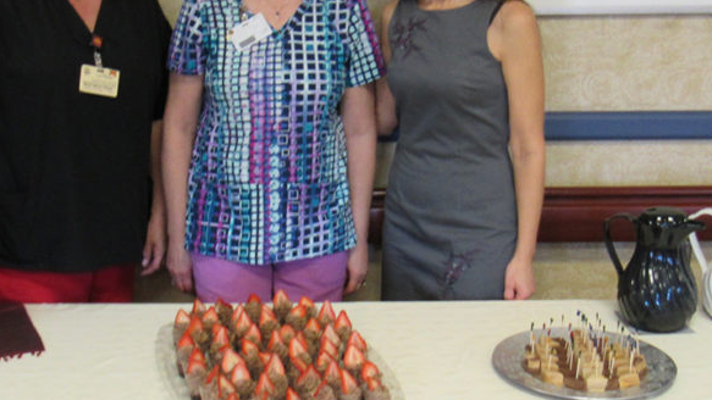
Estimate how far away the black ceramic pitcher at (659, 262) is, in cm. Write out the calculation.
Opposite edges: (653, 207), (653, 333)
Physical span ≈ 21.9 cm
Span in pixels = 333 - 207 = 126 px
Focal length ≈ 820 px
Depth = focal length · physical span / span in pixels = 820 · 21.9 / 126 = 142.5 cm
